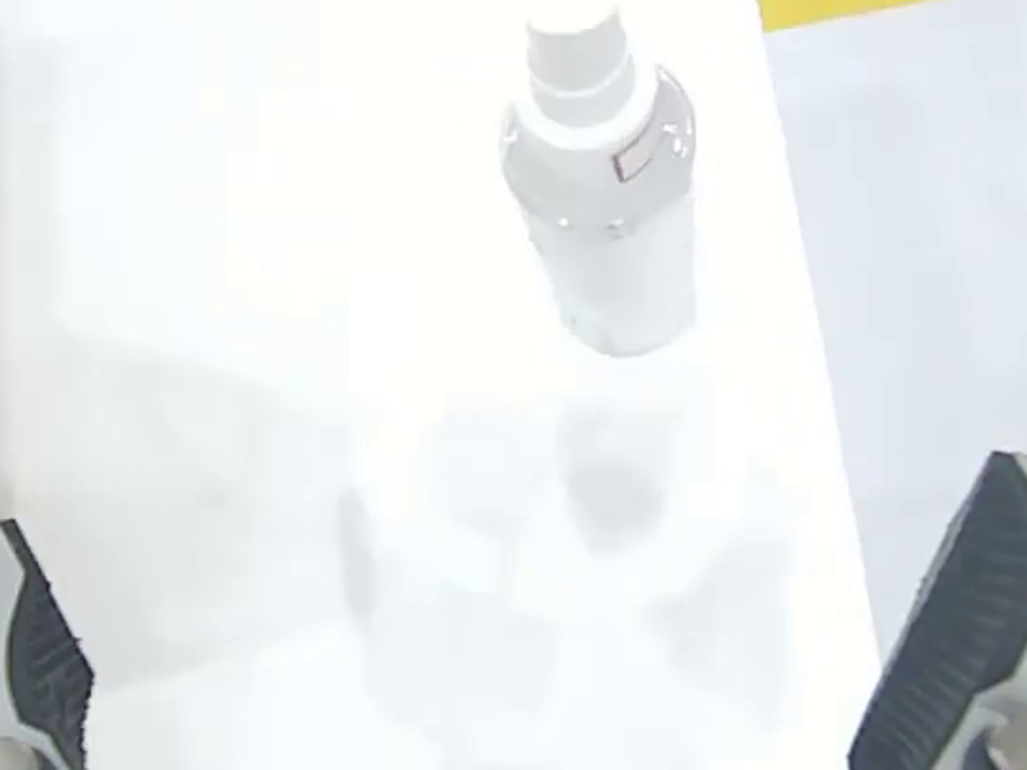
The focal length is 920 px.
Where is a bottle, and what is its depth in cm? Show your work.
Location: (598, 177)
Edge pixels: (506, 181), (693, 179)
Apparent size = sqrt((693 - 506)^2 + (181 - 179)^2) = 187 px
Physical size: about 3.7 cm
Distance from the camera = focal length * physical size / apparent size = 920 * 3.7 / 187 = 18.2 cm
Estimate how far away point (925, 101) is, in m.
0.860
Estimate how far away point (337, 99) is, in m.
0.298
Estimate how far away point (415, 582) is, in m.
0.271
